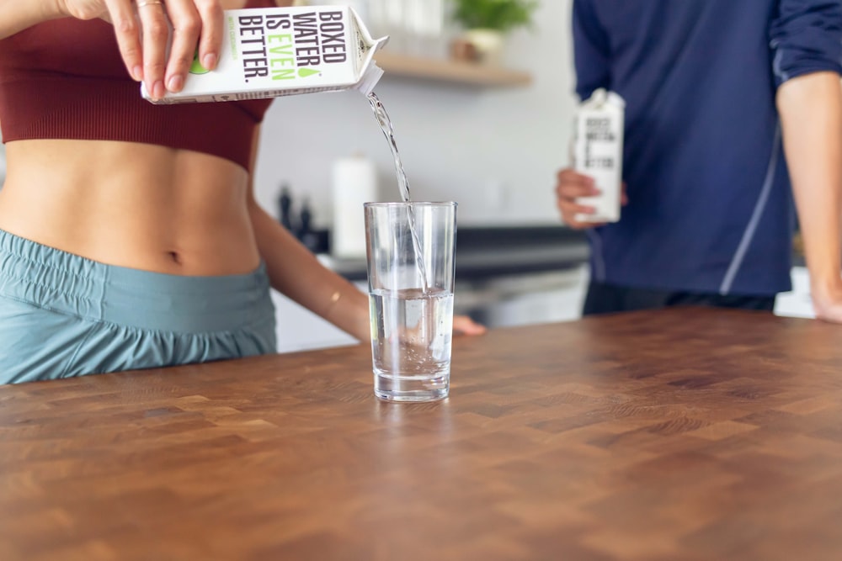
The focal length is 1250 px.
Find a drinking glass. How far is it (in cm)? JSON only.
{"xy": [410, 298], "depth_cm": 107.1}
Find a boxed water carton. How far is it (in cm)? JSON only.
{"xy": [600, 153], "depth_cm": 170.8}
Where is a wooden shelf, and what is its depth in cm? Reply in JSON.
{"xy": [450, 71], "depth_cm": 301.4}
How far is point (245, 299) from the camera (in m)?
1.40
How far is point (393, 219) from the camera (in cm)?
106.3
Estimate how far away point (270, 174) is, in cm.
282.1
